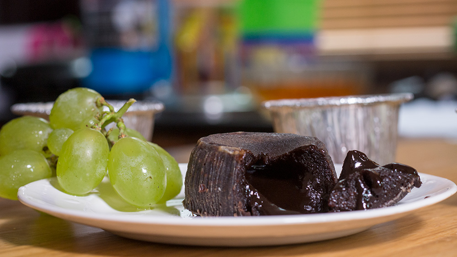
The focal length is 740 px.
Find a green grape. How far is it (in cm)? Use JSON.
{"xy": [137, 172], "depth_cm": 29.7}
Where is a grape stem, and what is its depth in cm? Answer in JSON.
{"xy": [113, 116], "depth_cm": 31.9}
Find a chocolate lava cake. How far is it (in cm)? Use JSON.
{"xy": [258, 175], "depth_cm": 29.3}
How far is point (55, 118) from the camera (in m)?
0.336
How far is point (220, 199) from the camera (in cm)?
28.1
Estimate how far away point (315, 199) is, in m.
0.286
